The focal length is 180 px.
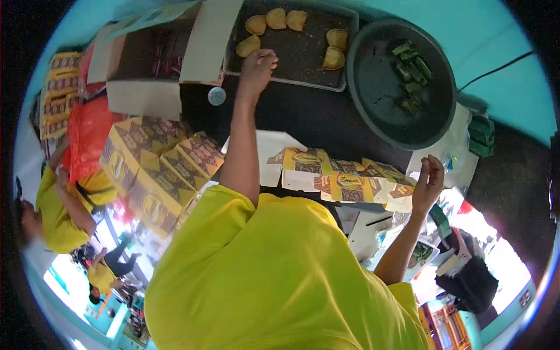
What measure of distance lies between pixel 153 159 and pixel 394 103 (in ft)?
2.282

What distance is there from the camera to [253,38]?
41.5cm

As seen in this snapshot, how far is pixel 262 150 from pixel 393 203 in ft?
1.806

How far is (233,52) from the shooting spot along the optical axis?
16.71 inches

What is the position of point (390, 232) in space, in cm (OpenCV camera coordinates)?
(45.4, 24.6, 67.7)

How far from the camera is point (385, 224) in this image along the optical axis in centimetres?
74.1

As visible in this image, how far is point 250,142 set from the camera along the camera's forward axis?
33.1 centimetres

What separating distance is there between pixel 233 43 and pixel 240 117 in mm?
328

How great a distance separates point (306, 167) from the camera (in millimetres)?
409

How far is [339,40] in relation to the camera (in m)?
0.397

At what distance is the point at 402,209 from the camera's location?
604 mm

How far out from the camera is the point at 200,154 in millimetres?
437

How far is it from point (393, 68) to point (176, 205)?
0.700 metres

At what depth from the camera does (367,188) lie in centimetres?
45.6

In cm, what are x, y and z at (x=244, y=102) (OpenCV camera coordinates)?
(-8.0, -13.5, 30.1)

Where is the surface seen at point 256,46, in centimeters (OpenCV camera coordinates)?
(-9.5, -38.9, 42.7)
